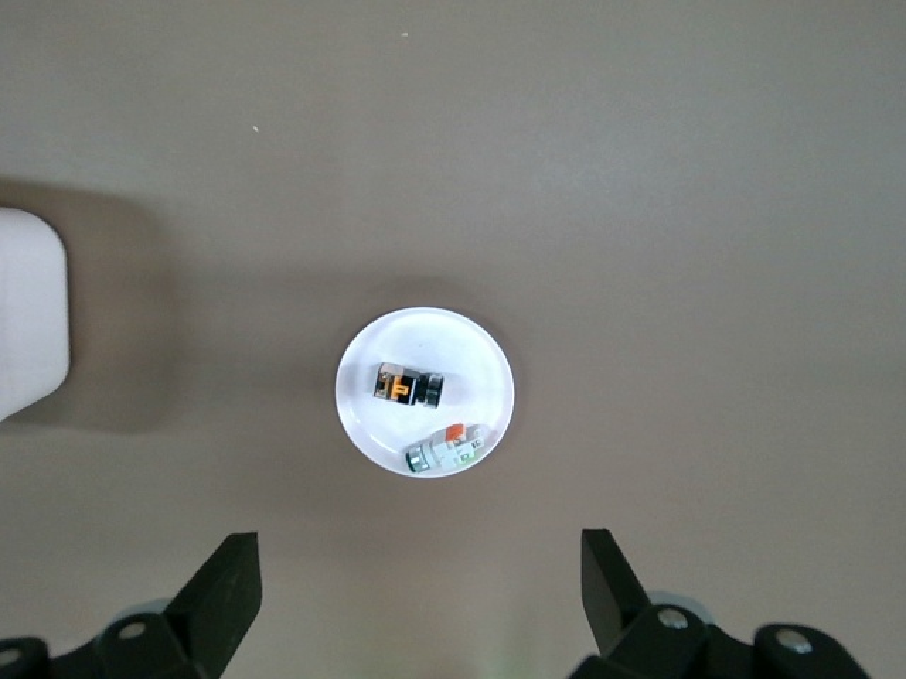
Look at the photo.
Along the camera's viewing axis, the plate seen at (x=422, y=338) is 56.8 cm out.
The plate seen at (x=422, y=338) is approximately 18.5 cm in width.
